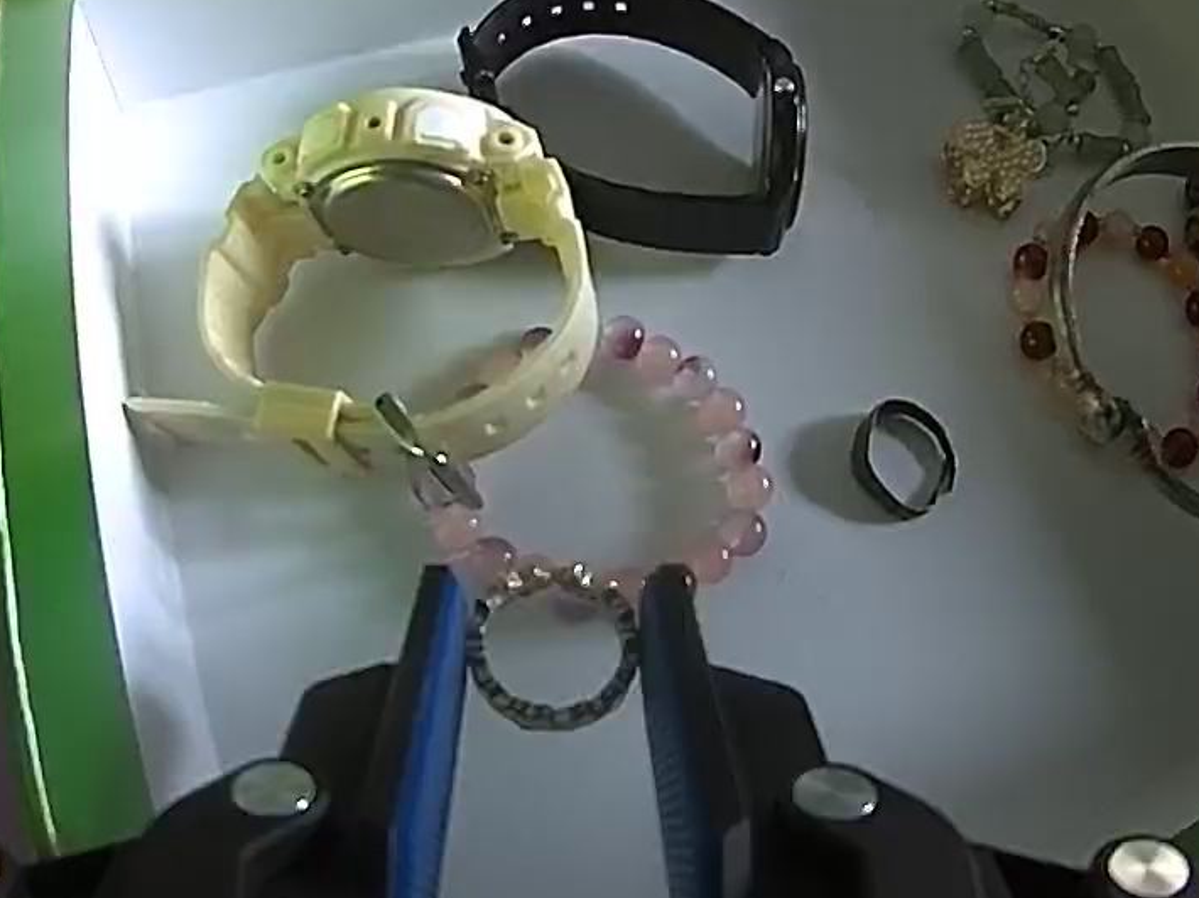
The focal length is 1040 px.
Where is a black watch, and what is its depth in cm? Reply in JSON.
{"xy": [590, 5], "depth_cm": 21.0}
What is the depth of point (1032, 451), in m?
0.18
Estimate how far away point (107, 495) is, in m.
0.14
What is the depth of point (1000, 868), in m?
0.07
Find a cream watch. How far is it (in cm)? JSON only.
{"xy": [401, 173], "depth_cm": 16.3}
